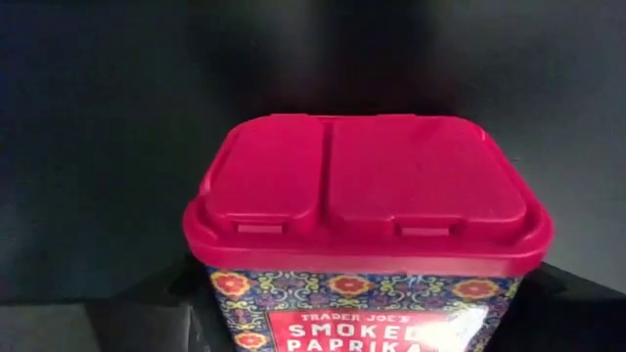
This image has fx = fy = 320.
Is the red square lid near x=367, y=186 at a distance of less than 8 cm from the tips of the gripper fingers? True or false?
true
